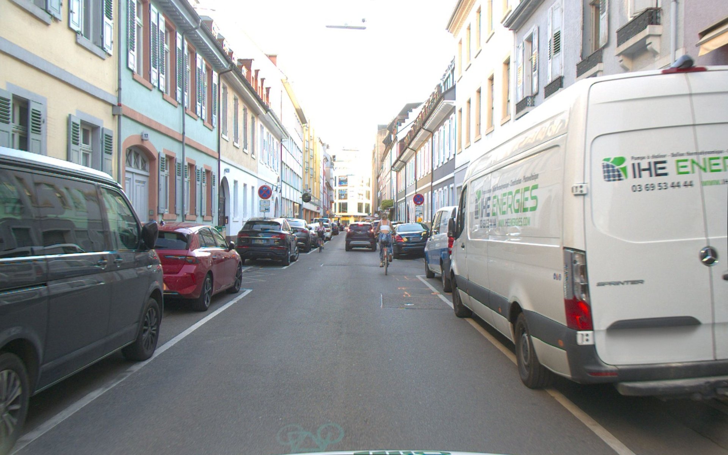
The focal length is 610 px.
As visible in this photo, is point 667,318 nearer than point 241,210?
Yes

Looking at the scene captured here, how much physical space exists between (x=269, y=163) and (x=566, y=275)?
39.2m

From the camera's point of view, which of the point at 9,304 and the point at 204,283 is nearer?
the point at 9,304

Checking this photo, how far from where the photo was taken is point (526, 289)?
575 centimetres

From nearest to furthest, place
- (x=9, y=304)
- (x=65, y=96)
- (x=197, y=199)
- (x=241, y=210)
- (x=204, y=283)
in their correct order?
1. (x=9, y=304)
2. (x=204, y=283)
3. (x=65, y=96)
4. (x=197, y=199)
5. (x=241, y=210)

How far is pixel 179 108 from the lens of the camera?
2061 centimetres

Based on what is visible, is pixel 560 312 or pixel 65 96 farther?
pixel 65 96

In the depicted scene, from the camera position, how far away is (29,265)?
4.06 meters

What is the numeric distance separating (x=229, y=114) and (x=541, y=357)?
1001 inches

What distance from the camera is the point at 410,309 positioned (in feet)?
36.2

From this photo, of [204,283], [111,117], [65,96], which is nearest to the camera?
[204,283]

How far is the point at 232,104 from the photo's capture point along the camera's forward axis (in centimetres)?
2977

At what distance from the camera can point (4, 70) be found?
33.6 ft

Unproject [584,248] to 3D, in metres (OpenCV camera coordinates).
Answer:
(1.54, 0.17, 4.39)

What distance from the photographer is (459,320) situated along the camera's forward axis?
9757 millimetres

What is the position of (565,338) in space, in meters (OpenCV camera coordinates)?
(1.50, 0.84, 4.69)

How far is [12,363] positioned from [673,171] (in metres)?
4.68

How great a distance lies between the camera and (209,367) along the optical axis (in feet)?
21.8

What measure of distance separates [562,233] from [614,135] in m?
0.79

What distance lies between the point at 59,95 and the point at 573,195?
11.1 meters

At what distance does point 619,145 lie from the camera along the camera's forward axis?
4.47 metres

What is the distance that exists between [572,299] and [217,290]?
25.7 ft

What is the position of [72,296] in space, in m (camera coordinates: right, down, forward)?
(-2.30, 0.54, 4.74)
